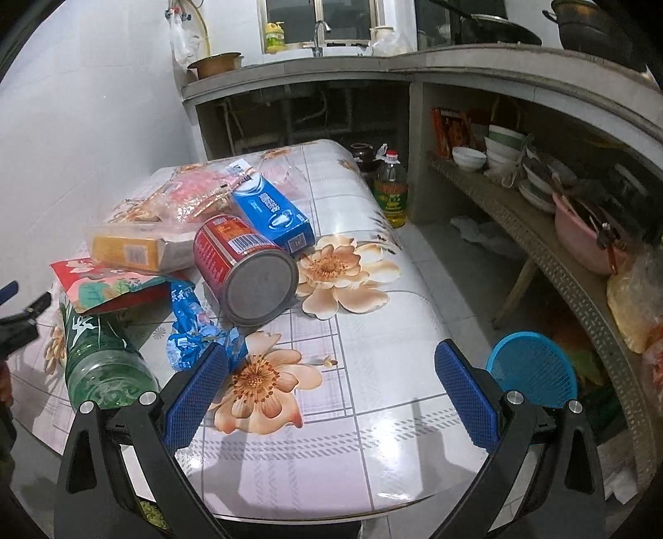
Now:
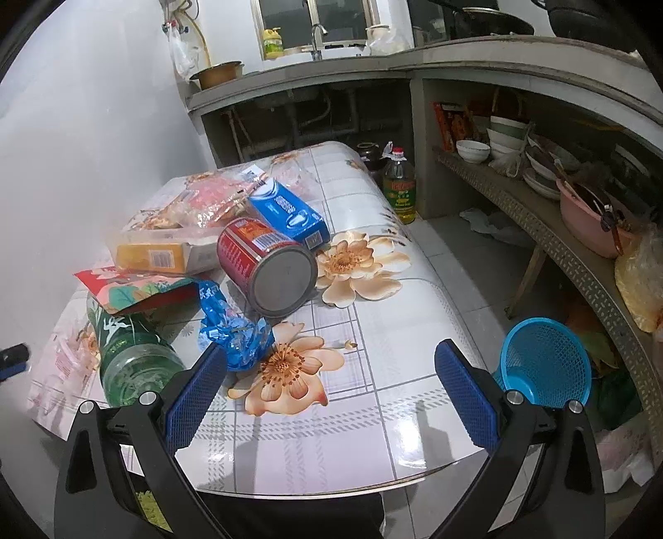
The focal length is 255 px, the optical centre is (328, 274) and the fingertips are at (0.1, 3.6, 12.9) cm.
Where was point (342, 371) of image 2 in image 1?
[319, 391]
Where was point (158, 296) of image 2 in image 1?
[128, 296]
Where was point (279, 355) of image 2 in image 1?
[252, 368]
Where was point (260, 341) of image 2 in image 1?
[232, 352]
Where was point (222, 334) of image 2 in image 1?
[191, 343]
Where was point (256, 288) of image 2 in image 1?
[230, 293]
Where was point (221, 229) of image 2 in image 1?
[199, 226]
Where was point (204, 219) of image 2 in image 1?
[184, 214]
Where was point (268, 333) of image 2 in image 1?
[241, 344]
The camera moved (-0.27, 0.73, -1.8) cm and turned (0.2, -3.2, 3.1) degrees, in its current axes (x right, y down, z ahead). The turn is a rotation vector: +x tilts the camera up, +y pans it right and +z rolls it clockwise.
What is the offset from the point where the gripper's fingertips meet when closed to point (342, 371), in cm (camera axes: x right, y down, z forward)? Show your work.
Same point in image 1: (319, 391)
Lens distortion: too large to triangulate
Depth ≈ 16.9 cm
Right of the camera ≈ 1.0 cm
Down from the camera ≈ 6.8 cm
From the fingertips = (right, down, depth) - fingertips = (1.0, 6.8, 16.9) - (0.1, 3.6, 12.9) = (0.9, 3.2, 4.0) cm
Between the fingers? no
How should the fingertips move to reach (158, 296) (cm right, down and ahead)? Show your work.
Same point in image 1: (128, 296)
Lens distortion: too large to triangulate
Depth ≈ 19.1 cm
Right of the camera ≈ -15.2 cm
Down from the camera ≈ 2.0 cm
From the fingertips = (right, down, depth) - fingertips = (-15.2, 2.0, 19.1) - (0.1, 3.6, 12.9) = (-15.3, -1.6, 6.2) cm
Between the fingers? no
